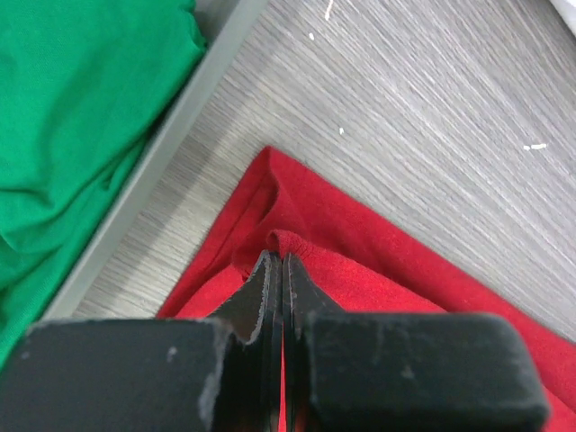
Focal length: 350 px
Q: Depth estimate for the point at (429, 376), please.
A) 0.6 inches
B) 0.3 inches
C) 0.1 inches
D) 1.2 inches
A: D
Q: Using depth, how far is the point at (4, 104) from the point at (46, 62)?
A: 1.0 inches.
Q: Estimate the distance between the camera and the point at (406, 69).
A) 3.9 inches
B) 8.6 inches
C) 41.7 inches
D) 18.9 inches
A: B
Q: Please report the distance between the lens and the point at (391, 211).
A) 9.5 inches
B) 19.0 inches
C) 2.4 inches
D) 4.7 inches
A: A
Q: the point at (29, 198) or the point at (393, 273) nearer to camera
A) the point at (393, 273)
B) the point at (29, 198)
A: B
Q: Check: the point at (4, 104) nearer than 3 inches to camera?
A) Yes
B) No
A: B
